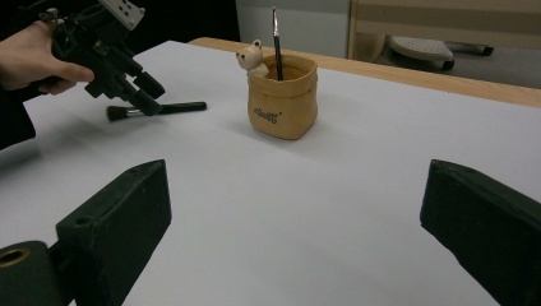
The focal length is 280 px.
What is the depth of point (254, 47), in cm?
28.9
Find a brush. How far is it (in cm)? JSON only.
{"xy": [119, 112], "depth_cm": 40.1}
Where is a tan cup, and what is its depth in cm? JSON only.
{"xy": [282, 105], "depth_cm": 29.6}
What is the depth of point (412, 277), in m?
0.19
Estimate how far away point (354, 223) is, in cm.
23.3
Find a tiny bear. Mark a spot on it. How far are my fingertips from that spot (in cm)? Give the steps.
Where the fingertips would meet: at (291, 168), depth ~ 11.2 cm
Tiny bear: at (250, 54), depth ~ 28.6 cm
Forward = object depth - fingertip depth = 28.6 - 11.2 = 17.4 cm
Right of the fingertips ~ -2.9 cm
Down from the fingertips ~ -10.8 cm
Straight-line distance = sqrt(forward**2 + right**2 + down**2) = sqrt(17.4**2 + (-2.9)**2 + (-10.8)**2) = 20.7 cm
